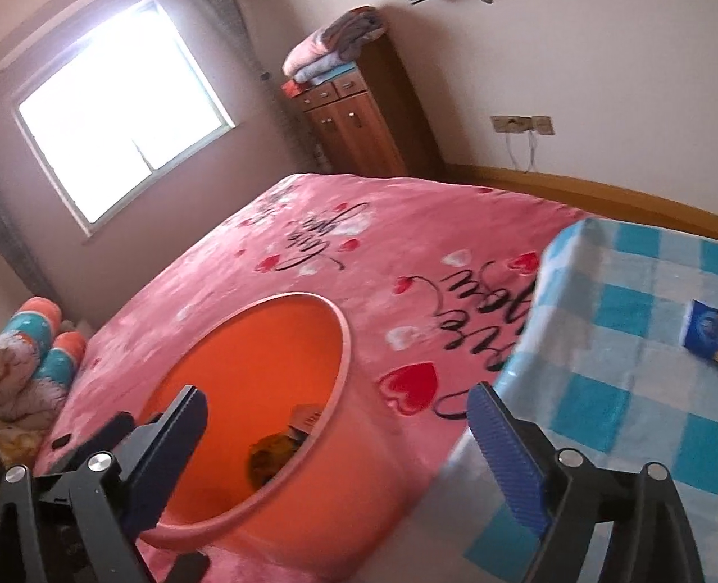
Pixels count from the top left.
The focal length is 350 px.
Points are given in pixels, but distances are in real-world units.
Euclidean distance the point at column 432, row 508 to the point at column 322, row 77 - 2164 mm
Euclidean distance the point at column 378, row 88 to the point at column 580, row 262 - 1696 mm
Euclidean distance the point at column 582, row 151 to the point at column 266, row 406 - 1553 mm
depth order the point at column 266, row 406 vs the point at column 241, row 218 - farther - the point at column 241, row 218
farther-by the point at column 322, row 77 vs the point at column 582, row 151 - 605 mm
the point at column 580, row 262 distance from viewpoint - 308 mm
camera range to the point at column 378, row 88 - 1630 mm
